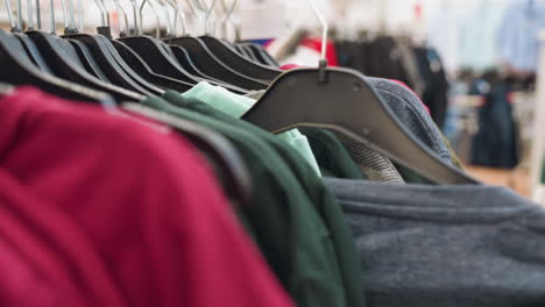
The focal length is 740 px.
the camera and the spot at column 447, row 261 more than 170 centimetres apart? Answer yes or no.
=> no
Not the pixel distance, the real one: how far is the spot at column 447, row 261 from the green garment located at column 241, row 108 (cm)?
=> Straight line: 34.0 centimetres.
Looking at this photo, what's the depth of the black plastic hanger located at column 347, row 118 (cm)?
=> Its depth is about 91.6 centimetres.
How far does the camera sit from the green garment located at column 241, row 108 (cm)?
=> It's 99.2 centimetres away.
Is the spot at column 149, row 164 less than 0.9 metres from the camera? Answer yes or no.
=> yes
